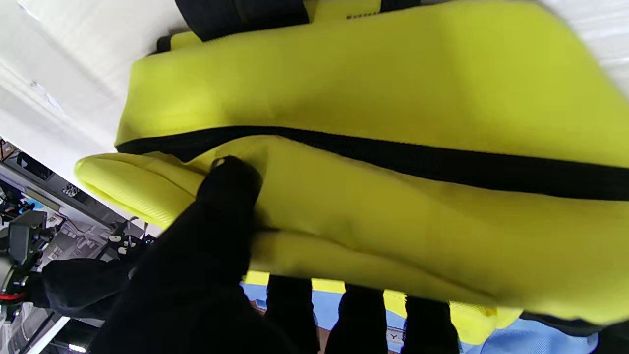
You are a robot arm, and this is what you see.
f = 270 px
Which has the larger depth value, pixel (356, 138) or pixel (383, 253)?
pixel (356, 138)
Measure pixel (398, 225) to pixel (438, 249), straight line. I need it in inches.
about 0.5 in
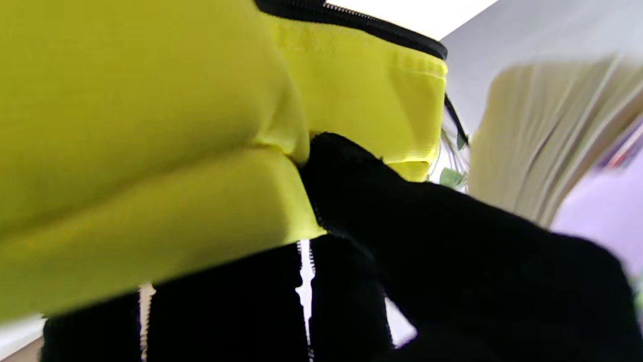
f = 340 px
Which has the larger depth value, pixel (642, 40) or pixel (456, 103)?
pixel (456, 103)
Measure pixel (615, 36) to pixel (612, 30), straight line. I need it in inches.
about 0.6 in
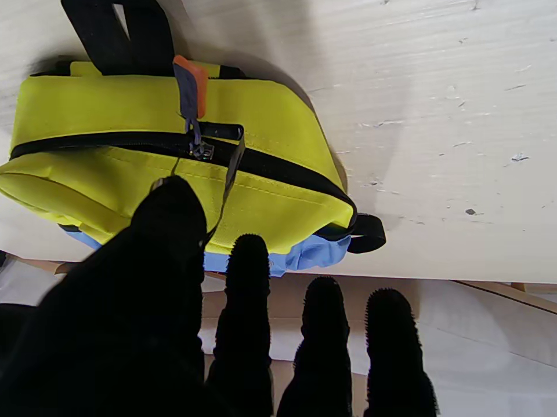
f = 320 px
Which has the larger depth value, pixel (512, 254) or pixel (373, 186)?
pixel (512, 254)
Measure pixel (261, 59) to pixel (373, 186), straight line. I need it in inches.
about 7.1 in
